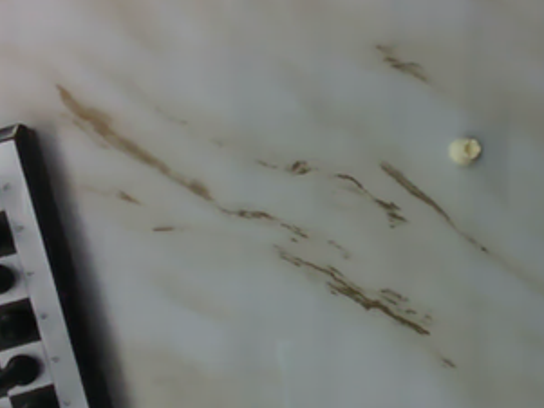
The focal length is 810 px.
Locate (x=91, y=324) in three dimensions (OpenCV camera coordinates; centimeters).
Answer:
(-9.3, 6.2, 43.0)

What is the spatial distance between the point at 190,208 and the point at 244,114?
0.186 ft

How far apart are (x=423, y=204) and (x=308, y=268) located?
0.07m

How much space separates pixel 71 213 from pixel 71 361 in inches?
2.97

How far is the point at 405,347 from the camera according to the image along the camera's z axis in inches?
16.61

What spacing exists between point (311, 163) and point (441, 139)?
69 mm

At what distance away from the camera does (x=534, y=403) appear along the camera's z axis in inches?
16.45

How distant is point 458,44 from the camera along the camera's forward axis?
0.42m

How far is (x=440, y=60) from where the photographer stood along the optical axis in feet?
1.39

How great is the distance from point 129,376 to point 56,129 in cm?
13.4

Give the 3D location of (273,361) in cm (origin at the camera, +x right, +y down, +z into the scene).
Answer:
(0.1, 8.3, 42.5)

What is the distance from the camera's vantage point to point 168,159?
430 mm

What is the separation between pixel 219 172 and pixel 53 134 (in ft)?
0.29

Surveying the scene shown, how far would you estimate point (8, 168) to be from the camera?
0.42m

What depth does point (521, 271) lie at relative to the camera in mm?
419

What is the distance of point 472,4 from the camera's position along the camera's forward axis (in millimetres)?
423

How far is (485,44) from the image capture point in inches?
16.62

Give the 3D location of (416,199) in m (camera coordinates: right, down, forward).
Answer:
(0.076, -0.002, 0.423)
